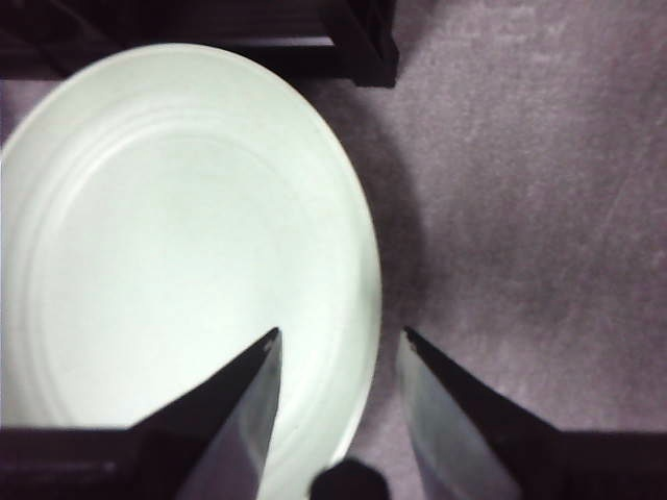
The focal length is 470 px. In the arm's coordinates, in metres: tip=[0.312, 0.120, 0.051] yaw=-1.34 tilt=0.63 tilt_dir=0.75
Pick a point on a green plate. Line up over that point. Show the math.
Green plate: pixel (178, 251)
Spot straight below the gripper: (367, 337)
Offset right in the image ≈ -0.091 m
Offset up in the image ≈ 0.036 m
Image right, in the arm's axes = (cos(yaw), sin(yaw)) = (cos(-1.34), sin(-1.34)) = (0.229, -0.973)
Image up, in the arm's axes = (-sin(yaw), cos(yaw)) = (0.973, 0.229)
Move = offset right * image right + offset up * image up = -0.091 * (0.229, -0.973) + 0.036 * (0.973, 0.229) = (0.014, 0.097) m
Target = tip + move = (0.312, 0.120) + (0.014, 0.097) = (0.326, 0.217) m
Distance to move = sqrt(0.014^2 + 0.097^2) = 0.098 m
Already lined up (within 0.02 m)? 0.098 >= 0.02, so no
